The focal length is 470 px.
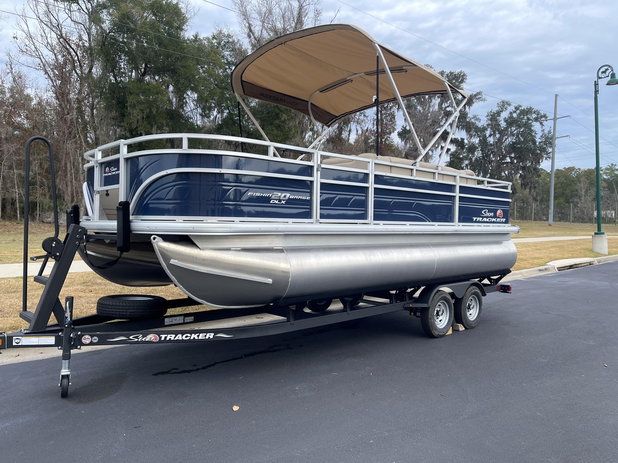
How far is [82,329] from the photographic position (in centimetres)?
415

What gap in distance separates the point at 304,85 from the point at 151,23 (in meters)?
18.4

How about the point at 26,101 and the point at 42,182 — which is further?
the point at 42,182

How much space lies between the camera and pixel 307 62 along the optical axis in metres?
6.79

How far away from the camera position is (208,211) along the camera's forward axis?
13.5ft

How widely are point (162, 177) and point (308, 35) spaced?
299 cm

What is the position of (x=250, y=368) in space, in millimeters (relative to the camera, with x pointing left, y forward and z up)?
(635, 5027, -1480)

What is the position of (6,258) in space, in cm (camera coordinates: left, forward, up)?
(811, 1252, -72)

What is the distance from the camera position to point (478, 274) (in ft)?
23.2

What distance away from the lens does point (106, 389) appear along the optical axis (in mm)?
4375

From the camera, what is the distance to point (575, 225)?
1922 inches

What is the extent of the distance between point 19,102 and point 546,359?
3156 cm

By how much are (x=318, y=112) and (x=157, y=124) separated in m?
16.1

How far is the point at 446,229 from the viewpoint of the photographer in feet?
20.7

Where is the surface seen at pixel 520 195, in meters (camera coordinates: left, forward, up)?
(-31.51, 69.56, 5.38)

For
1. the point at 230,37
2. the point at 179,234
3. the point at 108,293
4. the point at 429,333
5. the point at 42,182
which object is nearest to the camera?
the point at 179,234

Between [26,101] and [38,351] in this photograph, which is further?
[26,101]

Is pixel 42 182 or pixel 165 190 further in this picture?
pixel 42 182

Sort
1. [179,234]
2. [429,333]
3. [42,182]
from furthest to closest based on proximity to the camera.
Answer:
[42,182], [429,333], [179,234]

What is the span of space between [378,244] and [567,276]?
404 inches

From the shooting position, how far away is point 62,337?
3.96 metres

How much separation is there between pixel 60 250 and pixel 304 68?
4.39 metres

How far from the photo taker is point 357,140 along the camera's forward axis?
31.2 m
